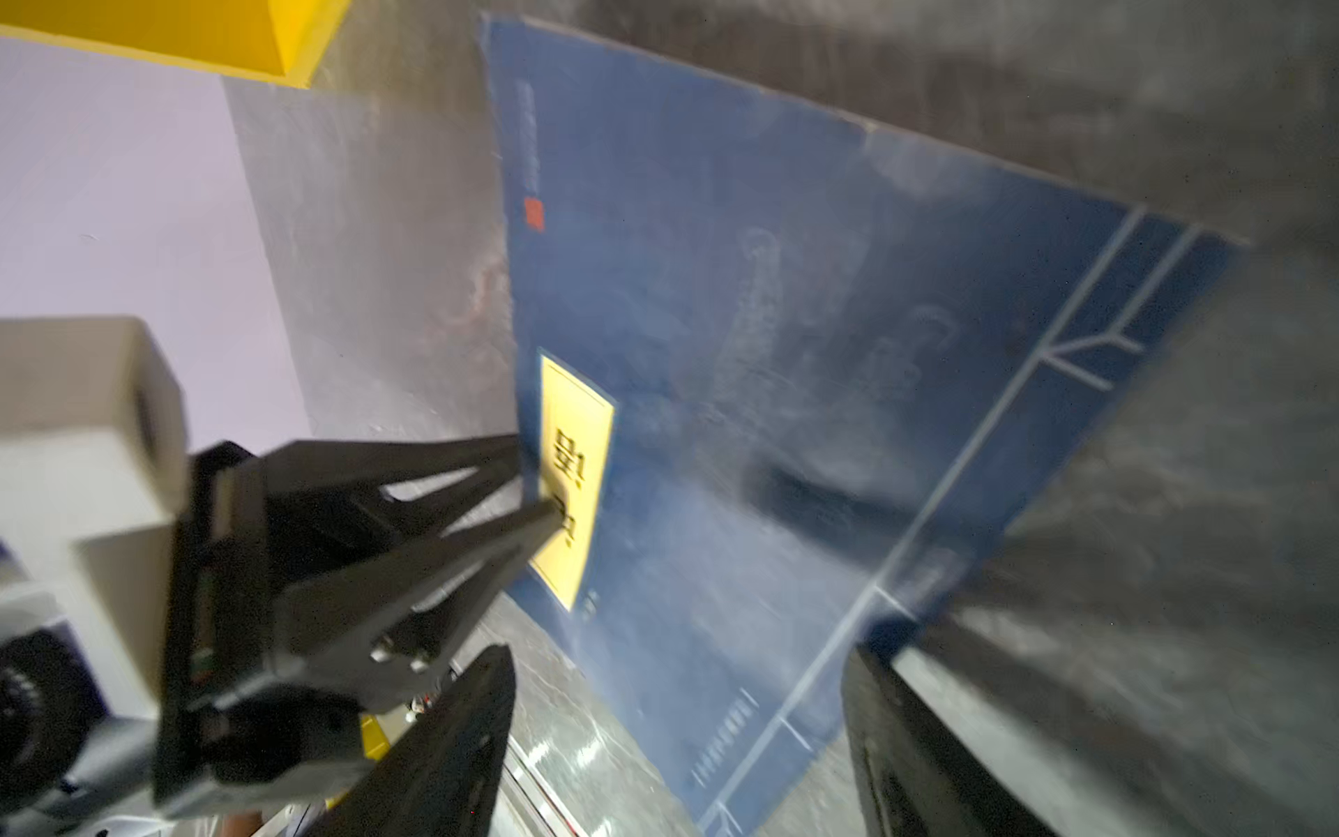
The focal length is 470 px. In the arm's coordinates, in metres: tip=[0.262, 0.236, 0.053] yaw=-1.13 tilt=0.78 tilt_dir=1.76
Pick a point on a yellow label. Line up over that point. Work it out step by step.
Yellow label: at (579, 413)
Where the gripper would land: (754, 596)
Error right in the picture ≈ -0.060 m
Error up in the picture ≈ 0.032 m
Picture right, in the arm's axes = (cos(yaw), sin(yaw)) = (cos(-1.13), sin(-1.13)) = (0.427, -0.904)
Picture up, in the arm's axes = (-sin(yaw), cos(yaw)) = (0.904, 0.427)
Move = error right × picture right + error up × picture up = -0.060 × (0.427, -0.904) + 0.032 × (0.904, 0.427) = (0.003, 0.068) m
Goal = tip + move = (0.262, 0.236) + (0.003, 0.068) = (0.265, 0.304) m
Length of the move = √(0.003² + 0.068²) = 0.068 m
Lined up before moving (within 0.02 m)? 0.068 ≥ 0.02, so no
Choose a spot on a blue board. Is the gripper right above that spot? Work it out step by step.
Blue board: at (858, 318)
Where the gripper would land: (754, 596)
Error right in the picture ≈ 0.020 m
Error up in the picture ≈ 0.065 m
Picture right, in the arm's axes = (cos(yaw), sin(yaw)) = (cos(-1.13), sin(-1.13)) = (0.427, -0.904)
Picture up, in the arm's axes = (-sin(yaw), cos(yaw)) = (0.904, 0.427)
Move = error right × picture right + error up × picture up = 0.020 × (0.427, -0.904) + 0.065 × (0.904, 0.427) = (0.067, 0.010) m
Goal = tip + move = (0.262, 0.236) + (0.067, 0.010) = (0.329, 0.246) m
Length of the move = √(0.067² + 0.010²) = 0.068 m
Lined up (within 0.02 m)? 0.068 ≥ 0.02, so no
